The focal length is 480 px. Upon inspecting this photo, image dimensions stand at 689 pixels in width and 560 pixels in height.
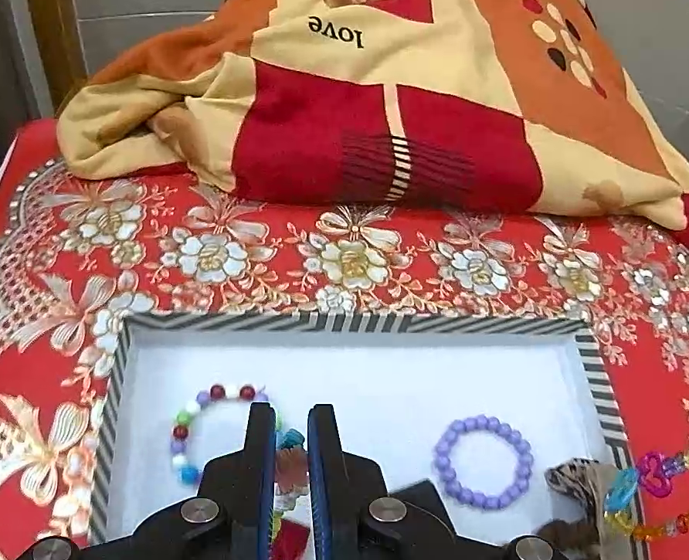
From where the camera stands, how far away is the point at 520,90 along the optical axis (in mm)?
444

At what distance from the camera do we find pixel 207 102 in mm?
373

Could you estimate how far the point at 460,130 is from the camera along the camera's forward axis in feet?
1.33

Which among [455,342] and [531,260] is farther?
[531,260]

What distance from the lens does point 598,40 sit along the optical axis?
1.816 ft

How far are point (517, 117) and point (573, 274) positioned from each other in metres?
0.16

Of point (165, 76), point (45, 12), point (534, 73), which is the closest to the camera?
point (165, 76)

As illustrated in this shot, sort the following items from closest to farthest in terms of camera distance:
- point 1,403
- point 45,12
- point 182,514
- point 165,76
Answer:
point 182,514
point 1,403
point 165,76
point 45,12

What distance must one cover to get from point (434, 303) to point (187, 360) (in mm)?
186

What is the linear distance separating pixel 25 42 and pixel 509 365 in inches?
27.61

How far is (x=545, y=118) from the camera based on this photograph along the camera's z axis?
0.44 m

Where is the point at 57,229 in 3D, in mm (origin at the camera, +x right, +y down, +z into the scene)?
(-233, -45, 338)

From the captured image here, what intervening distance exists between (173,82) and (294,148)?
4.95 inches

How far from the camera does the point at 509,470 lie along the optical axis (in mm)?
285

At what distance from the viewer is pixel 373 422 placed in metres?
0.29

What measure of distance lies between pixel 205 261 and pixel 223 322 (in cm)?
7.8

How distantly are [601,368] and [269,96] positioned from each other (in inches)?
13.54

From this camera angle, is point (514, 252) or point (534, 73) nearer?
point (514, 252)

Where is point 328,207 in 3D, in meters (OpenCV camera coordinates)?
(-0.013, -0.061, 0.399)

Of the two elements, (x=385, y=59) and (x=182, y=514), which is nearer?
(x=182, y=514)

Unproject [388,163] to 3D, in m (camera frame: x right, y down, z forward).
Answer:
(0.037, -0.094, 0.376)

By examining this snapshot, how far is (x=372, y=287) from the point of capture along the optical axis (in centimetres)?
35.9

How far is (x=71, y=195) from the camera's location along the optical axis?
0.36 m
